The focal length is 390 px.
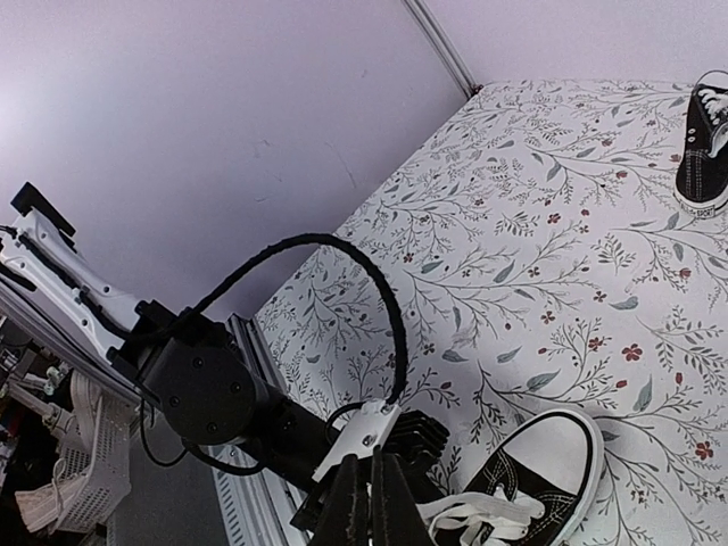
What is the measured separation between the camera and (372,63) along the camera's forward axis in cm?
72.4

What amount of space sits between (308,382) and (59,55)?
69.7 centimetres

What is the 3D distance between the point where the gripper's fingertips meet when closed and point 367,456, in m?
0.117

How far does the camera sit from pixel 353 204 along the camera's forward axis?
2.673ft

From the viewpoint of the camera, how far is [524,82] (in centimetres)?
67.6

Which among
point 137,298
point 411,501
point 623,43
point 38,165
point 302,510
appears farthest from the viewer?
point 38,165

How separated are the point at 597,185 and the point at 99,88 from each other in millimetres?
782

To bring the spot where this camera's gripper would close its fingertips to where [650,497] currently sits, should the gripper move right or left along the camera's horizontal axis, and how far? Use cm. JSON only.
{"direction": "right", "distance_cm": 19.6}

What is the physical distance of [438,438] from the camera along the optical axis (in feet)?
0.673

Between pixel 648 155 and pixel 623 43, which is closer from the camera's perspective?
pixel 648 155

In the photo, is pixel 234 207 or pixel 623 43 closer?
pixel 623 43

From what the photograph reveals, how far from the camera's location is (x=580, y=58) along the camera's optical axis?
52.8cm

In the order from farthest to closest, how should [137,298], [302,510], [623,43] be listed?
[623,43]
[137,298]
[302,510]

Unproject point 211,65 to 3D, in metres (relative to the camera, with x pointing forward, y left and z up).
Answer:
(0.594, 0.278, 0.370)

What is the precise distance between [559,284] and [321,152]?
543mm

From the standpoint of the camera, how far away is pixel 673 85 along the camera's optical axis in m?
0.404

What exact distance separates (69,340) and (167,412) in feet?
2.170

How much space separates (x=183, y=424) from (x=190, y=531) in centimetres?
39.1

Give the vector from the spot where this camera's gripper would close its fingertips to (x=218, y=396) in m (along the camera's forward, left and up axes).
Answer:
(0.106, 0.084, -0.018)

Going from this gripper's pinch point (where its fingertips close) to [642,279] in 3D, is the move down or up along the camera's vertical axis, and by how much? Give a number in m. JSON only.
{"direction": "up", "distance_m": 0.045}

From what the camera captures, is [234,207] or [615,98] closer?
[615,98]

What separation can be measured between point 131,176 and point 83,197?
0.101 m

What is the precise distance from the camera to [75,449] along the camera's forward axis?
72.8 centimetres

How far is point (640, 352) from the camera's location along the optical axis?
0.849 feet

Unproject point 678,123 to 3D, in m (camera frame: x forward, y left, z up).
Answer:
(0.362, -0.404, 0.190)

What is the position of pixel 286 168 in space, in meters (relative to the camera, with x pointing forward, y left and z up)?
(0.728, 0.155, 0.198)

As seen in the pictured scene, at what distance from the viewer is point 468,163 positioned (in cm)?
60.4
